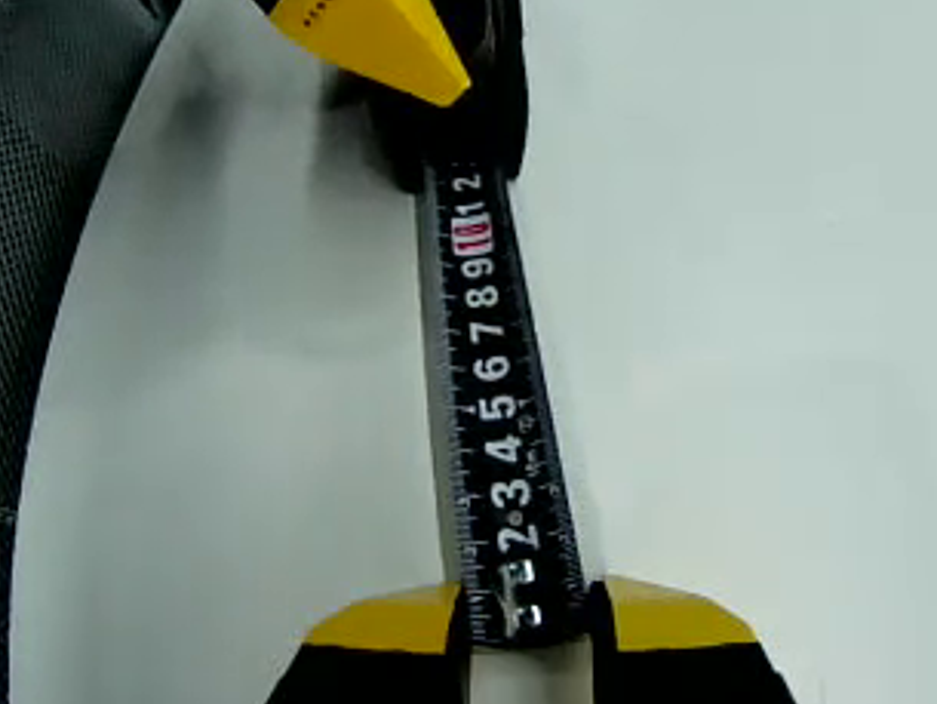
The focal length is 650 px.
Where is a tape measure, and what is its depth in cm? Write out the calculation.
Pixel: (496, 447)
Edges: (432, 416), (546, 393)
Size in the image = √((546 - 432)² + (416 - 393)²) = 116 px
Real size ≈ 2.5 cm
Depth = focal length × real size / size in the image = 650 × 2.5 / 116 = 14.0 cm
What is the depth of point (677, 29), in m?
0.239
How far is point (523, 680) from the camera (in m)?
0.112
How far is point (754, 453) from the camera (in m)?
0.139
